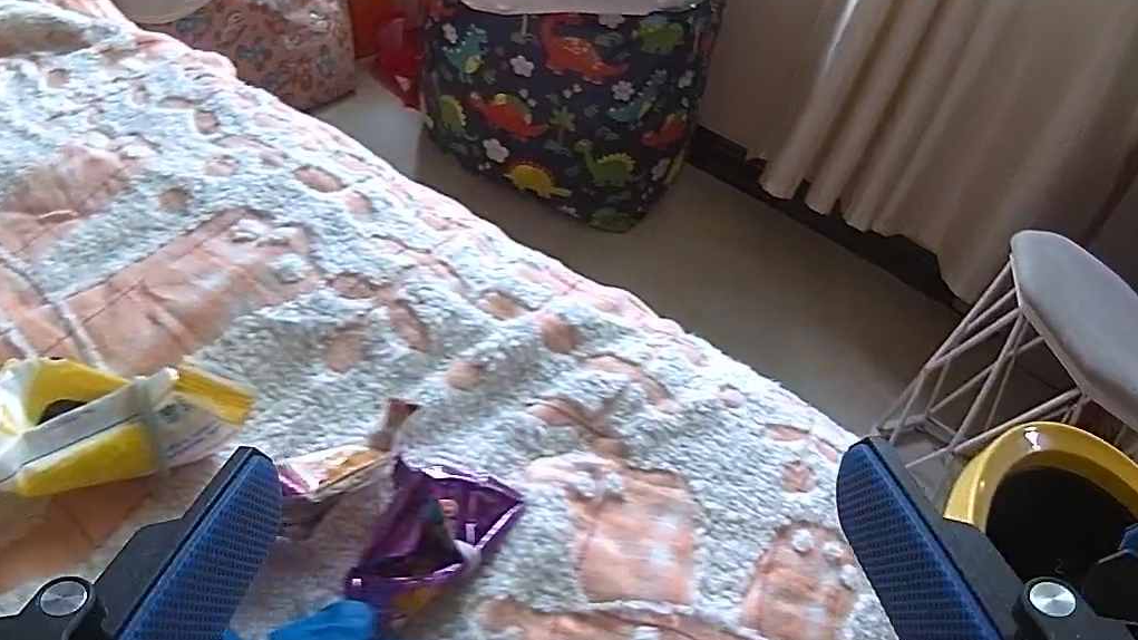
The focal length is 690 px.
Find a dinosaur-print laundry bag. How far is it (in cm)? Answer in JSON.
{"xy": [579, 110], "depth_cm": 109.1}
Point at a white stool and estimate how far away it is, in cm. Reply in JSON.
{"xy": [1054, 297], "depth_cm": 65.9}
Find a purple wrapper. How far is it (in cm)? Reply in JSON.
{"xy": [448, 517], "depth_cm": 21.8}
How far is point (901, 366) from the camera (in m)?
1.20
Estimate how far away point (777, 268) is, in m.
1.32
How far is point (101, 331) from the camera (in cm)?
23.4
